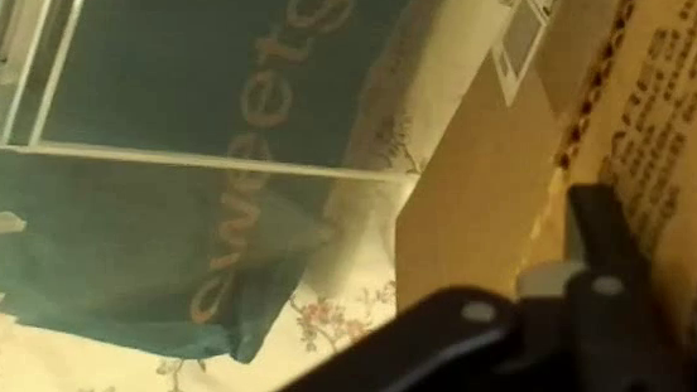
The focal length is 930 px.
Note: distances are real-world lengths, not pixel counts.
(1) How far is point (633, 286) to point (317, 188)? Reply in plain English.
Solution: They're about 0.363 metres apart.
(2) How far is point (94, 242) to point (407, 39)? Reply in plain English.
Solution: They're about 0.193 metres apart.
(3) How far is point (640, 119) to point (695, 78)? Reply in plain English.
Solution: They're about 0.018 metres apart.
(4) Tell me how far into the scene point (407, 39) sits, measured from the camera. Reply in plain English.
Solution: About 0.478 metres.
